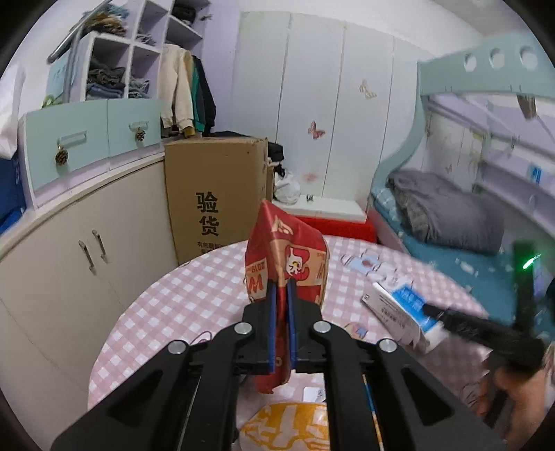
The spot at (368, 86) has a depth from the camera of 117 centimeters.
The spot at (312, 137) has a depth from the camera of 141 centimeters.
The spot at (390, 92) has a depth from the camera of 117 centimeters.
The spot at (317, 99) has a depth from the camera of 127 centimeters.
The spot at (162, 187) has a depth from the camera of 90 centimeters.
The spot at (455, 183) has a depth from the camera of 138 centimeters.
